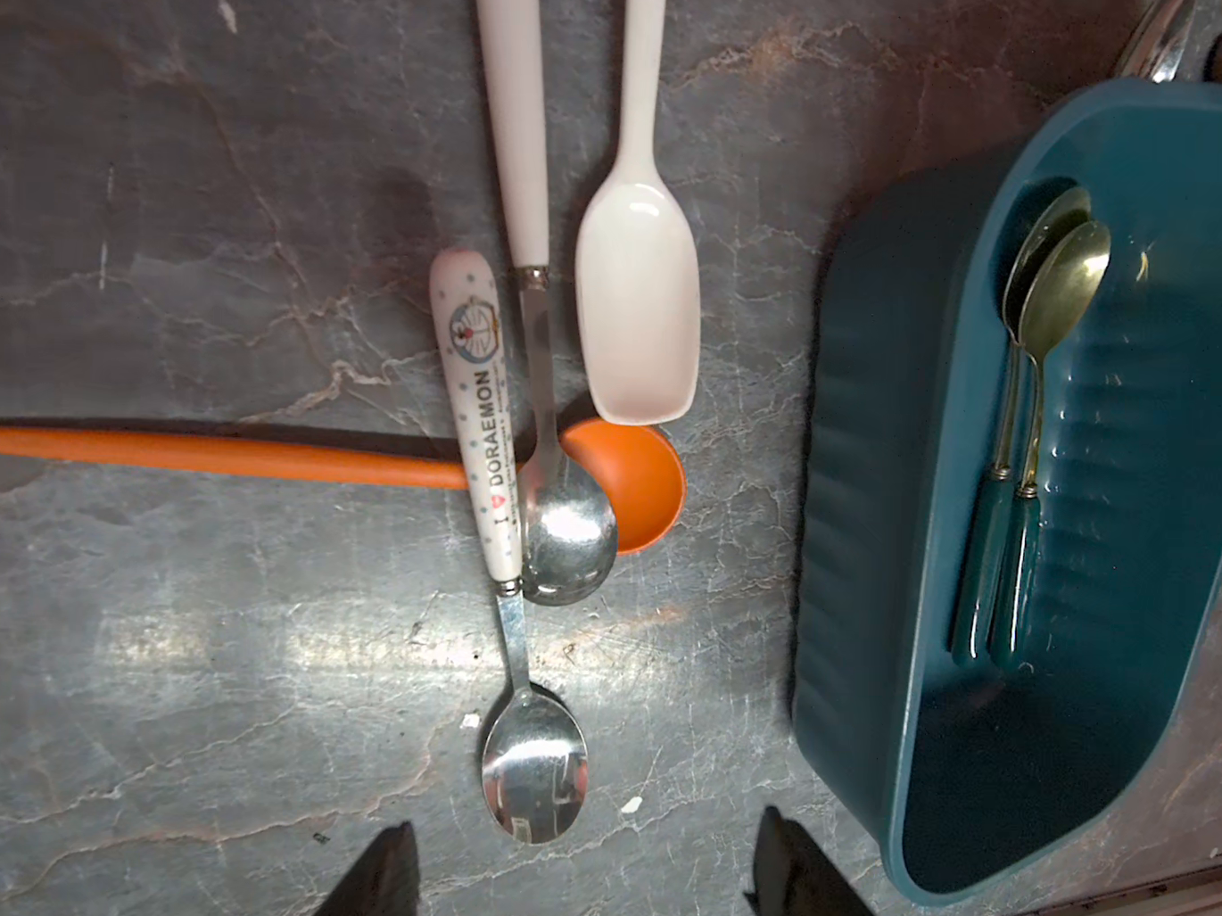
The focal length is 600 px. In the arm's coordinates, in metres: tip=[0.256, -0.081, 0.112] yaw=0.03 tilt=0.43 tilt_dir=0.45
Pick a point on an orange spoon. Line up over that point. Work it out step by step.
Orange spoon: pixel (629, 456)
Where the gripper would land: (463, 597)
Error right in the picture ≈ 0.049 m
Error up in the picture ≈ 0.040 m
Picture right, in the arm's axes = (cos(yaw), sin(yaw)) = (cos(0.03), sin(0.03)) = (1.000, 0.030)
Picture up, in the arm's axes = (-sin(yaw), cos(yaw)) = (-0.030, 1.000)
Move = error right × picture right + error up × picture up = 0.049 × (1.000, 0.030) + 0.040 × (-0.030, 1.000) = (0.048, 0.041) m
New position = tip + move = (0.256, -0.081) + (0.048, 0.041) = (0.304, -0.040) m
Distance to move = √(0.048² + 0.041²) = 0.063 m
Lined up to begin with (within 0.02 m)? 0.063 ≥ 0.02, so no
